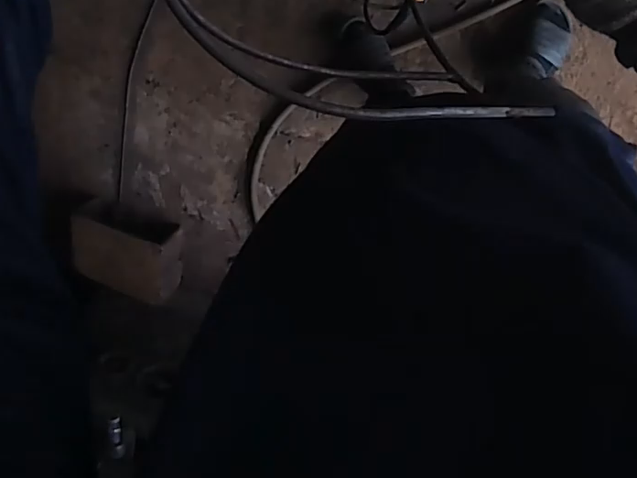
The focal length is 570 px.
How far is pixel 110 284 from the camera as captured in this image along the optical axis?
146.8 cm

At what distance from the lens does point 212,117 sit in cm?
140.1

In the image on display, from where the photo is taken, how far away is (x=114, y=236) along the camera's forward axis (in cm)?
148.8

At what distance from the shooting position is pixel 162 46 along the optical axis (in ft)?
4.381

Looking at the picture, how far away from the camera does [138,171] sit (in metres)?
1.543

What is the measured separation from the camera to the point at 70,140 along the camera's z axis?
158.9cm

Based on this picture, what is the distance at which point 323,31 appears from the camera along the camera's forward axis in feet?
3.922

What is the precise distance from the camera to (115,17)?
1.340 metres

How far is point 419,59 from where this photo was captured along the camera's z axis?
1199 mm
